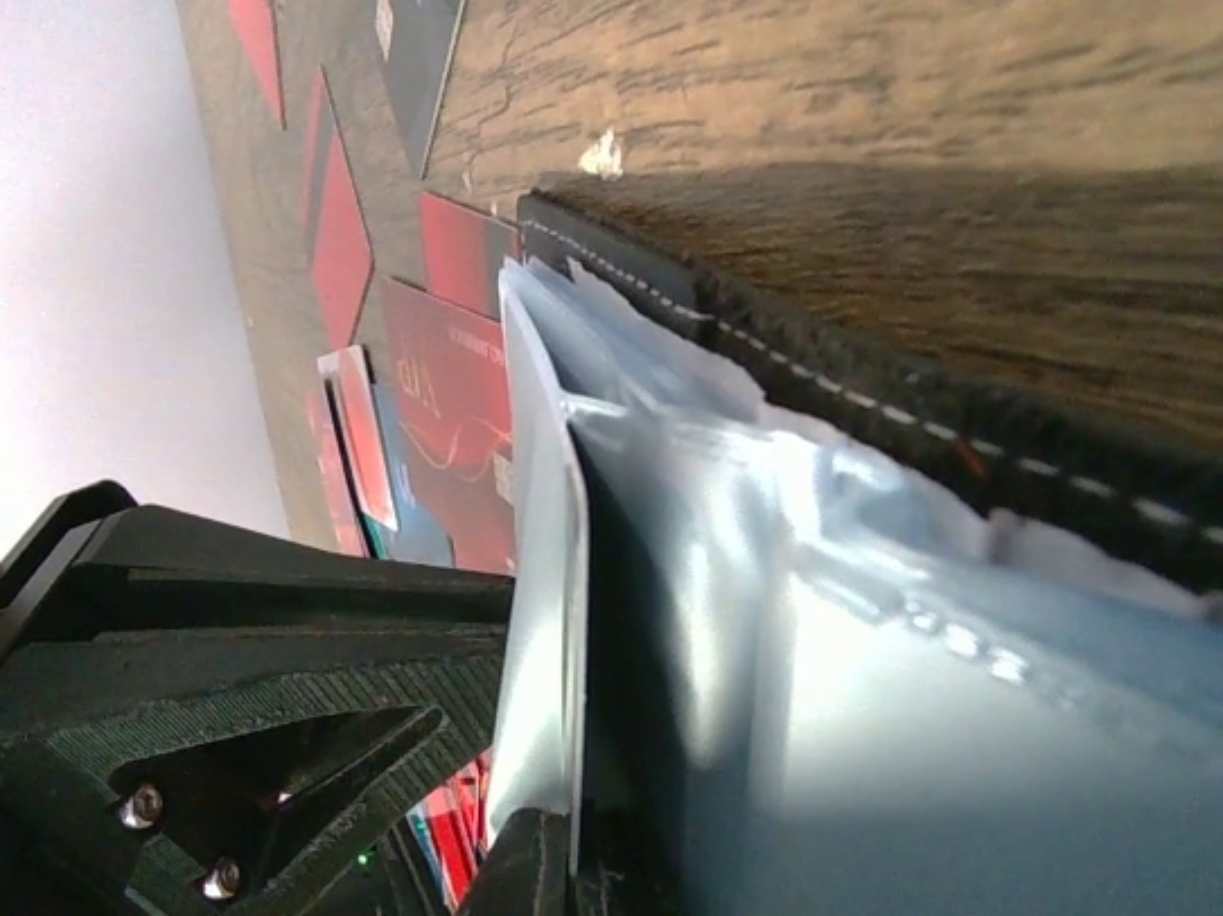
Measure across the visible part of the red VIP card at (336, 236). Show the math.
Actual span ≈ 6.3 cm
Opposite edges: (311, 93), (354, 333)
Span in pixels = √((354 - 311)² + (333 - 93)²) = 244 px
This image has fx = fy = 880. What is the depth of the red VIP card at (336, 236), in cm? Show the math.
Distance from the camera = focal length · actual span / span in pixels = 880 · 6.3 / 244 = 22.7 cm
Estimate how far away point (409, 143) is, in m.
0.161
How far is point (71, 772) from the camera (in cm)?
12.8
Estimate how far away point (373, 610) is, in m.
0.144
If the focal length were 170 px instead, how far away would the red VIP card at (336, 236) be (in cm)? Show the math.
Distance from the camera = focal length · actual span / span in pixels = 170 · 6.3 / 244 = 4.4 cm
